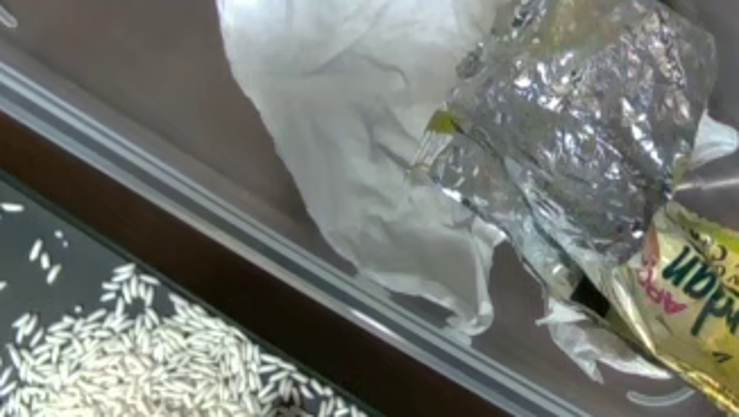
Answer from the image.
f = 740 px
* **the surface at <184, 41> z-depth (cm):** 23.8
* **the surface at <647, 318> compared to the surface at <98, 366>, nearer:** surface at <647, 318>
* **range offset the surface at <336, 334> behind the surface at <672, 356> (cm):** 6.7
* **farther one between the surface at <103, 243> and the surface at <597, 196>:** surface at <103, 243>
